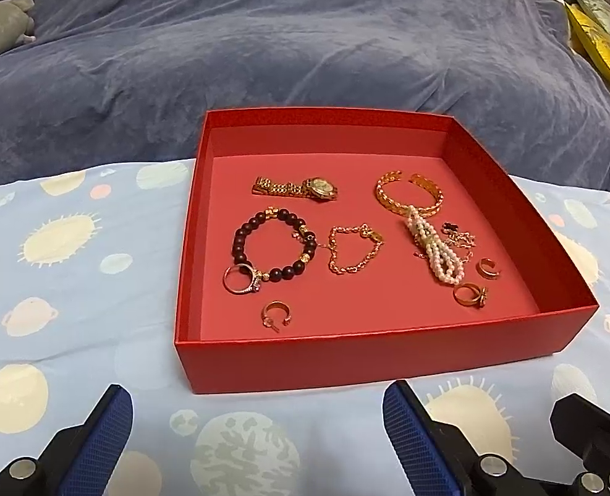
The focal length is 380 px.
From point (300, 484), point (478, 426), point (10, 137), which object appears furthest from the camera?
point (10, 137)

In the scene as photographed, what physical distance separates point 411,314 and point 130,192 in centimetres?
24.4

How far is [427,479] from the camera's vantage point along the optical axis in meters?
0.074

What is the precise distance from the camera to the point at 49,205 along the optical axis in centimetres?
28.4

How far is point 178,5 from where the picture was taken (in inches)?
33.79

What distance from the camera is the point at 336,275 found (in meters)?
0.251

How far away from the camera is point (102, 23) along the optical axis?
84.4cm

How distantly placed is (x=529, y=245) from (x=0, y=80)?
0.985 m

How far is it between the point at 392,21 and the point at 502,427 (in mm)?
1025

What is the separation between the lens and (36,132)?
64.1 centimetres

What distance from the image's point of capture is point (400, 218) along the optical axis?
11.83 inches

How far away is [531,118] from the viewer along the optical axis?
2.556 ft

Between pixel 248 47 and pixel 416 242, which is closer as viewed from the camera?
pixel 416 242

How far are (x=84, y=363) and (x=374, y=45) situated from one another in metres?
0.800

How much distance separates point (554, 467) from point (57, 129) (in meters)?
0.902

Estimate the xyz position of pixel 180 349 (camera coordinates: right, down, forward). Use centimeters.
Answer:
(-5.2, 4.2, 15.1)

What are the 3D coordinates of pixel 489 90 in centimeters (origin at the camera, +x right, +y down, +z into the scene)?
(42.4, -36.3, 74.9)

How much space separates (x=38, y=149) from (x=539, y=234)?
872 mm

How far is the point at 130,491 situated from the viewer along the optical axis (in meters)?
0.138

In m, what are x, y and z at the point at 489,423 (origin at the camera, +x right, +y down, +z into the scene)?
(0.108, 0.094, 0.182)

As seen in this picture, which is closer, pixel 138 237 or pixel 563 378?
pixel 563 378

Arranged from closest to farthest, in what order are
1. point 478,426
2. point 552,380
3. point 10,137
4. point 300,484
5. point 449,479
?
1. point 449,479
2. point 300,484
3. point 478,426
4. point 552,380
5. point 10,137

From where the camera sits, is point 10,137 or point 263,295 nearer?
point 263,295
